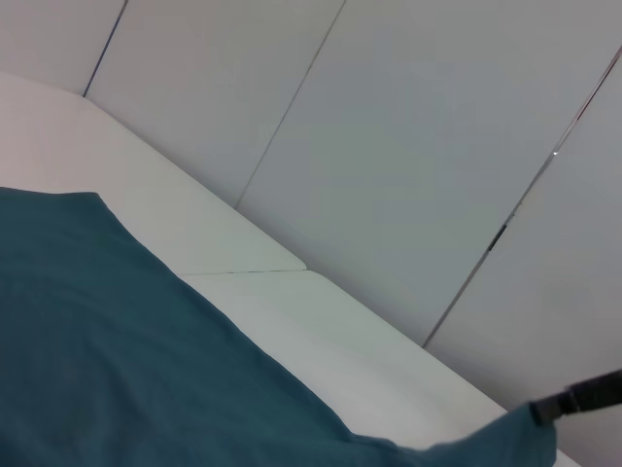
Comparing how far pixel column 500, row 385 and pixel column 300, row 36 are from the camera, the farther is pixel column 300, row 36.
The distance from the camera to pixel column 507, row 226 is 80.0cm.
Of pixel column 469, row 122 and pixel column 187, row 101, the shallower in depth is pixel column 469, row 122.
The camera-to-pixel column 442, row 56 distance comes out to 84.0cm.
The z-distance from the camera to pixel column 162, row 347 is 46.4cm.
